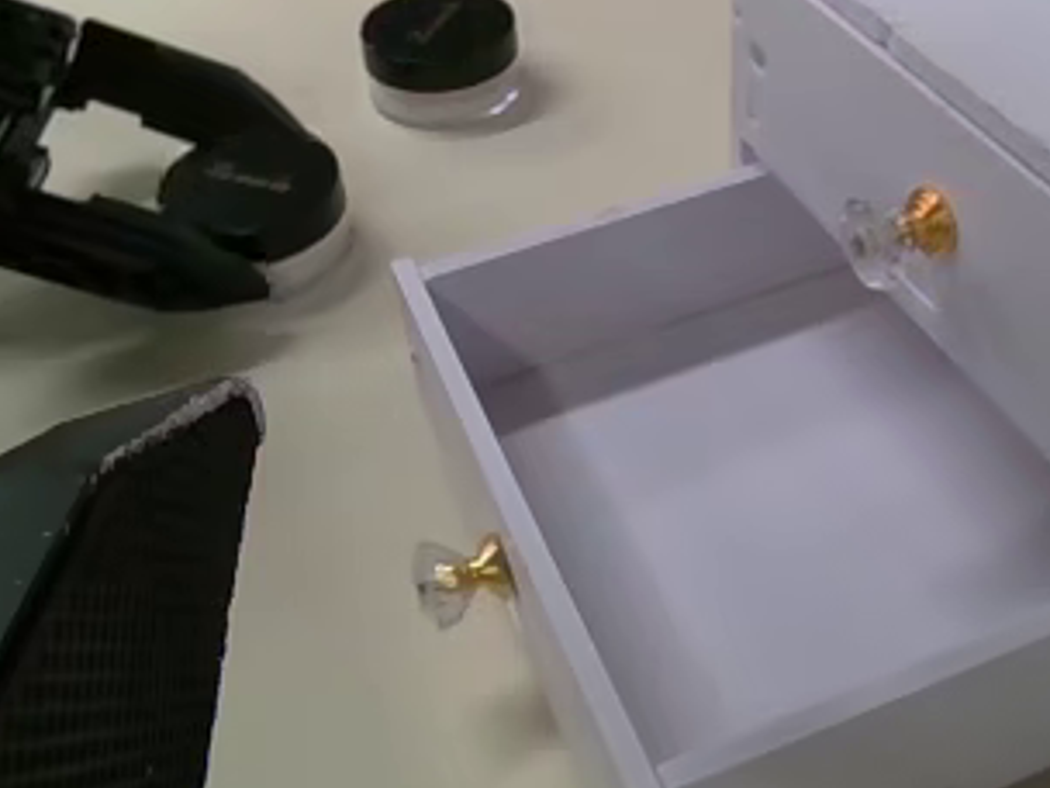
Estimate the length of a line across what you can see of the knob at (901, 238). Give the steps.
Real size ≈ 2.1 cm
Edge pixels: (847, 250), (959, 227)
Size in pixels = sqrt((959 - 847)^2 + (250 - 227)^2) = 114 px
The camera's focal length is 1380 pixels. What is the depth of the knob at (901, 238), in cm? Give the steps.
Distance from the camera = focal length * real size / size in pixels = 1380 * 2.1 / 114 = 25.4 cm
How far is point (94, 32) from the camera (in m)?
0.387
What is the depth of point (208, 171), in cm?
39.4
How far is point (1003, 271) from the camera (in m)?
0.238
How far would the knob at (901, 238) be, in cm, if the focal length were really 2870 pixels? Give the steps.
Distance from the camera = focal length * real size / size in pixels = 2870 * 2.1 / 114 = 52.9 cm
